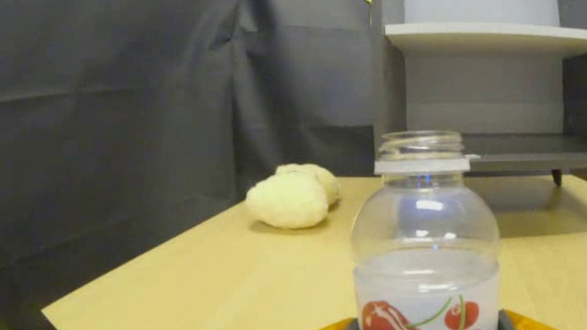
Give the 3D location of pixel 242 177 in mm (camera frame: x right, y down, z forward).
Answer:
(-209, 57, 1312)

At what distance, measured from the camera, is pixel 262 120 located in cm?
125.4

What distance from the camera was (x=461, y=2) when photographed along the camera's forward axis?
0.592 m

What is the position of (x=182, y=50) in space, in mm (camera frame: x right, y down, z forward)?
(-434, -440, 1074)

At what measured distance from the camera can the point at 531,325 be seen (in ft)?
0.317

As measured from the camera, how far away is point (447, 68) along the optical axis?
24.69 inches

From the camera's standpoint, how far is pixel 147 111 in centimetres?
99.4

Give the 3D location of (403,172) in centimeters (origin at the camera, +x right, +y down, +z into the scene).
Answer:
(4.2, 0.3, 12.1)

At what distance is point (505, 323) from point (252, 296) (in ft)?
1.117

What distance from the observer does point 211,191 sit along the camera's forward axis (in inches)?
47.53

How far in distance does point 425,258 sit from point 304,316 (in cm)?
27.7

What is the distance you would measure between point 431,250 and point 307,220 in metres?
0.494

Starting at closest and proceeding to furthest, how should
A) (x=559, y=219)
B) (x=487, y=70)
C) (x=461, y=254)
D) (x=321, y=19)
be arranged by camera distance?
(x=461, y=254)
(x=559, y=219)
(x=487, y=70)
(x=321, y=19)

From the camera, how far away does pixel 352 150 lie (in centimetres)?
117.6

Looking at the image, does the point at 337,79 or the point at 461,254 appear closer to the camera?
the point at 461,254

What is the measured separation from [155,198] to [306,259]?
2.387 feet

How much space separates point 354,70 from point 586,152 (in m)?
0.887

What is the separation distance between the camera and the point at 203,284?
432 mm

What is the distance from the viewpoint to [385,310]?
0.110m

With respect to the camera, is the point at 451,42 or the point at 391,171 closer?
the point at 391,171

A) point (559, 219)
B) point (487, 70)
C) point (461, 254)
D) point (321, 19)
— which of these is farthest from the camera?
point (321, 19)

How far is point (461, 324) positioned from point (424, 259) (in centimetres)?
3.3

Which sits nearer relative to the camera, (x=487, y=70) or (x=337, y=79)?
(x=487, y=70)
